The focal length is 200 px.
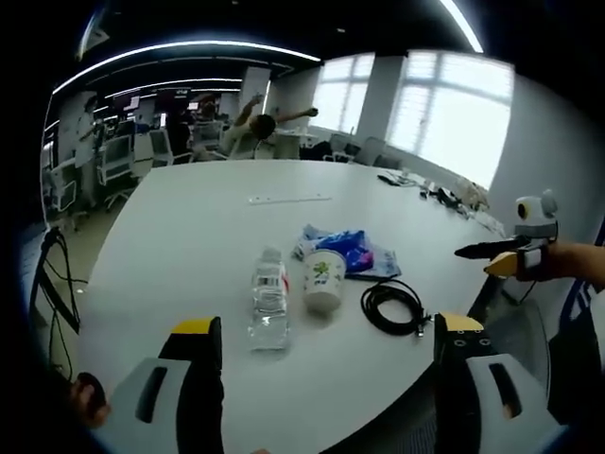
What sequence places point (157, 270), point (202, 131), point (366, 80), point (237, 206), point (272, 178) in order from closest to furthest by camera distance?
point (157, 270) → point (237, 206) → point (272, 178) → point (202, 131) → point (366, 80)

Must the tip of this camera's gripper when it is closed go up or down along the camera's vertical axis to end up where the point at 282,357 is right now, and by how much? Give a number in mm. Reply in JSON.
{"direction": "down", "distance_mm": 108}

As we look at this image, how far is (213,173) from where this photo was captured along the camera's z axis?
2.463 ft

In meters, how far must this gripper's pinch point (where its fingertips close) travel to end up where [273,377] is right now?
0.150

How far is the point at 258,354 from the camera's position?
21.4 cm

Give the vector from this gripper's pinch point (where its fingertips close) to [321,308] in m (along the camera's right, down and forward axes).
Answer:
(0.002, 0.062, 0.162)

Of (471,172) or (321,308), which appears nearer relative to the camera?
(321,308)

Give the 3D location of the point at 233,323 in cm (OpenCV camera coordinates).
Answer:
(-12.6, 12.6, 24.3)

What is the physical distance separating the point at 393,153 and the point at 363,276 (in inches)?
108.58

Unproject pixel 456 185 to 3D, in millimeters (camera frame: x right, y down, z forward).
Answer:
(1177, -421, 1440)

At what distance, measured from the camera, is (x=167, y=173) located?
68.8 cm

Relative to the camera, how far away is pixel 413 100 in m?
2.191

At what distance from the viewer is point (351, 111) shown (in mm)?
3239

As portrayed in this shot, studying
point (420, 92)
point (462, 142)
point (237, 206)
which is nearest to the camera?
point (237, 206)

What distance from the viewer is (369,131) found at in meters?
2.929

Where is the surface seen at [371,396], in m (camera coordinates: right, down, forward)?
(0.062, 0.205, 0.184)

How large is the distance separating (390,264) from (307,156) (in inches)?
102.28

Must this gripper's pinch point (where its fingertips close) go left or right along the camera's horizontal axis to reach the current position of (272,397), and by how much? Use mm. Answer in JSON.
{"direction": "left", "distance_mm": 54}

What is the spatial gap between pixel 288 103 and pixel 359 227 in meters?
5.729

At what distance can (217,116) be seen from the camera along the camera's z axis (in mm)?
4632

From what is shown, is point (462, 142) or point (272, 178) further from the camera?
point (462, 142)

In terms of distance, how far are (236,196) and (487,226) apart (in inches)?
54.40

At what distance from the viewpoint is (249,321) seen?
0.254 meters

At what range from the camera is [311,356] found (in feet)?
0.749

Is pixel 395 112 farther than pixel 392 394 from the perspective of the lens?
Yes

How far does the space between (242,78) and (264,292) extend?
20.911ft

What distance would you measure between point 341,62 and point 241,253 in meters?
4.594
